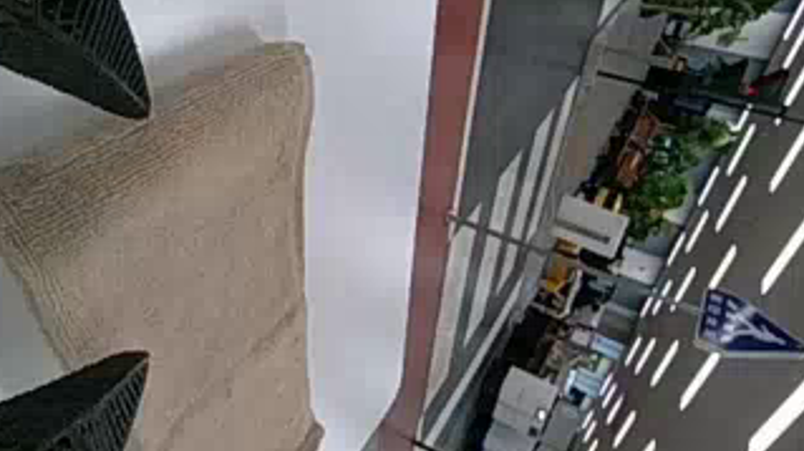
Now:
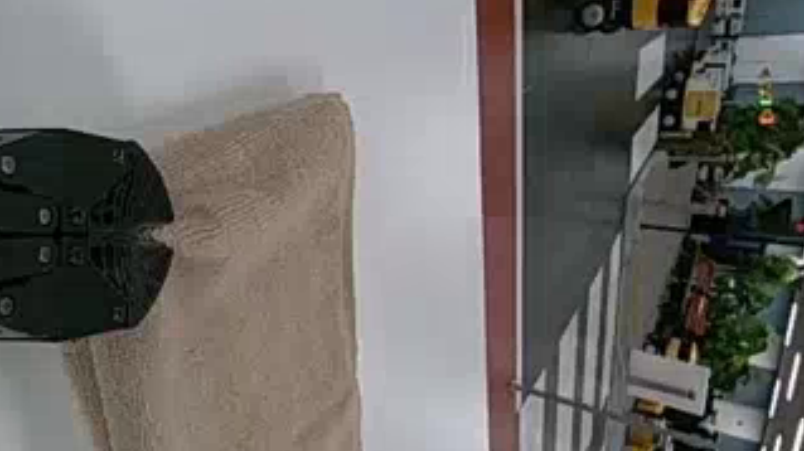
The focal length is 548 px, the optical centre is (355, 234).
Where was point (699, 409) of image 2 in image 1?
[610, 252]
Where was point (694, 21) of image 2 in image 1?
out of view
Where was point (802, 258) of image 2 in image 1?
[737, 124]
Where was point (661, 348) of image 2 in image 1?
[590, 196]
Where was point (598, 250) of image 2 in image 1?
[553, 93]
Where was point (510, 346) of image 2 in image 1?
[451, 178]
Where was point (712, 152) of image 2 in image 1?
[686, 3]
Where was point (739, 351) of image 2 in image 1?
[657, 205]
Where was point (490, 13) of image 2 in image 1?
out of view
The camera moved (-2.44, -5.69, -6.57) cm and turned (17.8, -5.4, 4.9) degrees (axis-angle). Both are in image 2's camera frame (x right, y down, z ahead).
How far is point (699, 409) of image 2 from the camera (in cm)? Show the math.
In image 1: (610, 252)
Lens distortion: small
With the camera's turn undone = (610, 252) rotated by (-17.8, 5.4, -4.9) degrees = (701, 408)
Shift in x = 701 - 699 = 2 px, too small to triangulate
Estimated depth ~ 658.5 cm
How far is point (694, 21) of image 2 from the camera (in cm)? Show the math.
In image 1: out of view, so can't triangulate
Estimated depth ~ 338.2 cm
